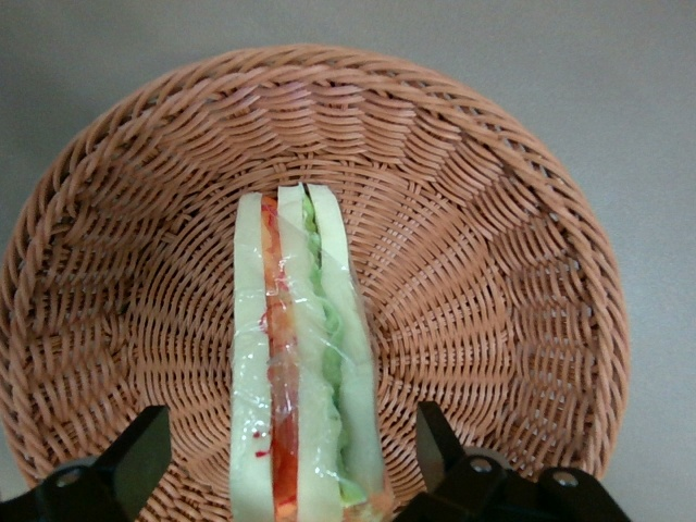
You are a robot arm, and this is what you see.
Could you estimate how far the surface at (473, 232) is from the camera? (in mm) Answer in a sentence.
Its depth is about 216mm.

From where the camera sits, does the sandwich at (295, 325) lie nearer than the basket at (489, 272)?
yes

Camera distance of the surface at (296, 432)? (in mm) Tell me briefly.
Looks like 129mm.

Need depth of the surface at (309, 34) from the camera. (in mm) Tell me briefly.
Close to 216mm.

